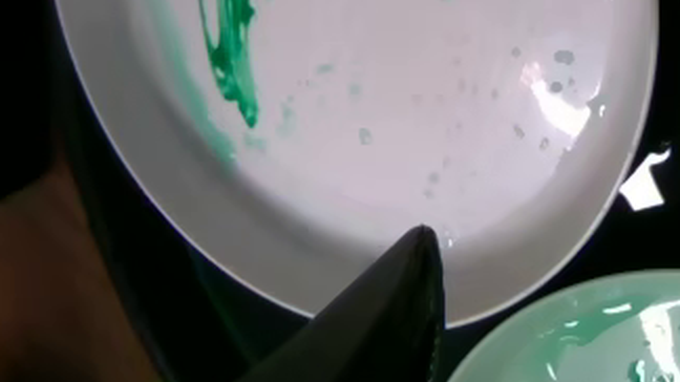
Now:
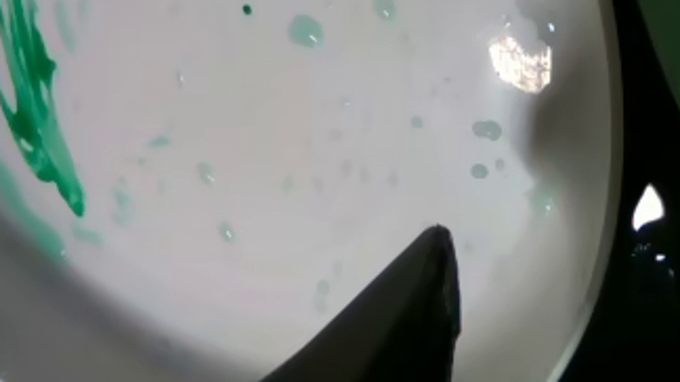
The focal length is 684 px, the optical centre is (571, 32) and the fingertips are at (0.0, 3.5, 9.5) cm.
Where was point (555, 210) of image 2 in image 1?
[605, 114]
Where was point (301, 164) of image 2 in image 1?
[428, 84]
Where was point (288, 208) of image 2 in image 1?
[414, 117]
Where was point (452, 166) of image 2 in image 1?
[537, 84]
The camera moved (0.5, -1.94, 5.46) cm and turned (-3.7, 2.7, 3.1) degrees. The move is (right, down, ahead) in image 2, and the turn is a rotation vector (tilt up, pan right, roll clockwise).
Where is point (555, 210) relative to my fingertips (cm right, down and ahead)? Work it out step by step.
Same point in image 1: (605, 114)
Lens distortion: small
Corrected for the turn = (605, 114) rotated by (3.7, -2.7, -3.1) degrees = (576, 68)
Shift in y = 68 - 210 = -142 px
Pixels from centre = 68 - 32 = 36 px
Depth = (focal length * move down - pixels from centre * move ahead) / shift = (684 * (-1.94) - 36 * 5.46) / (-142) = (-1326.96 - 196.56) / (-142) = -1523.52 / (-142) = 10.7 cm
Right of the camera = (x - centre x) * depth / focal length = (555 - 571) * 10.7 / 684 = -0.3 cm
Down from the camera = (y - centre y) * depth / focal length = (210 - 32) * 10.7 / 684 = 2.8 cm
From the fingertips = (right, down, depth) - fingertips = (-0.3, 2.8, 10.7) - (0.0, 3.5, 9.5) = (-0.3, -0.7, 1.2) cm
Would the fingertips close on that exact spot? maybe
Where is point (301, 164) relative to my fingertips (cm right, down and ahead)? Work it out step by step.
Same point in image 1: (428, 84)
Lens distortion: small
Corrected for the turn = (428, 84) rotated by (3.7, -2.7, -3.1) degrees = (396, 49)
Shift in y = 49 - 164 = -115 px
Pixels from centre = 49 - 32 = 17 px
Depth = (focal length * move down - pixels from centre * move ahead) / shift = (684 * (-1.94) - 17 * 5.46) / (-115) = (-1326.96 - 92.82) / (-115) = -1419.78 / (-115) = 12.3 cm
Right of the camera = (x - centre x) * depth / focal length = (301 - 571) * 12.3 / 684 = -4.9 cm
Down from the camera = (y - centre y) * depth / focal length = (164 - 32) * 12.3 / 684 = 2.4 cm
From the fingertips = (right, down, depth) - fingertips = (-4.9, 2.4, 12.3) - (0.0, 3.5, 9.5) = (-4.9, -1.1, 2.8) cm
Would the fingertips close on that exact spot? no
